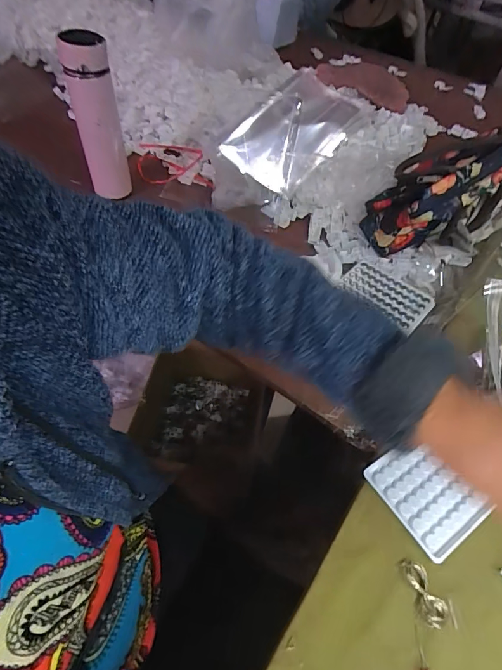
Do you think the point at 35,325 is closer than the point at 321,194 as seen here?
Yes

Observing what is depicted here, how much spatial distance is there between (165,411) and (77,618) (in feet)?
2.863

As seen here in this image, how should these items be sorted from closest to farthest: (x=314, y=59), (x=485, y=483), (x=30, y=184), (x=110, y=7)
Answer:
(x=30, y=184), (x=485, y=483), (x=110, y=7), (x=314, y=59)

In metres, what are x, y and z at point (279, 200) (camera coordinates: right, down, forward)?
(0.050, -0.231, 0.674)

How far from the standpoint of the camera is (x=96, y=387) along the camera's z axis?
11.70 inches

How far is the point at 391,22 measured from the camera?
6.247ft

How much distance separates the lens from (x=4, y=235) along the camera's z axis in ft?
0.653

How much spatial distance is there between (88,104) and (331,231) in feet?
1.360

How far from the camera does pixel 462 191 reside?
0.505 m

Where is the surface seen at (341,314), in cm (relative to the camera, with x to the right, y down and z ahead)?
(6.7, -1.5, 29.1)

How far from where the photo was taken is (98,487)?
0.975 ft

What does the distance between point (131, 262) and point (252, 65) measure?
85.6 centimetres

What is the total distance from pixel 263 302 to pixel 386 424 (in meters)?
0.127

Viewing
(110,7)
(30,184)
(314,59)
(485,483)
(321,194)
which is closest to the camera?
(30,184)

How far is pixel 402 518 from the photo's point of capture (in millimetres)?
359

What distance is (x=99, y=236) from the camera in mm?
253

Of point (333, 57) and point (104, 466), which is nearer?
point (104, 466)

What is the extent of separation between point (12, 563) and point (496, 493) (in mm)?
302

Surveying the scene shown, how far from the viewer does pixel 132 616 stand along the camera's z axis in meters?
0.391

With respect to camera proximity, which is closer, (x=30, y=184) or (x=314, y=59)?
(x=30, y=184)

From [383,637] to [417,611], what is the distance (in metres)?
0.035

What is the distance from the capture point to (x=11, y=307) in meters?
0.206

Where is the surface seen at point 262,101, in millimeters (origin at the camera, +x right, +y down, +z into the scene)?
(21, -451, 757)
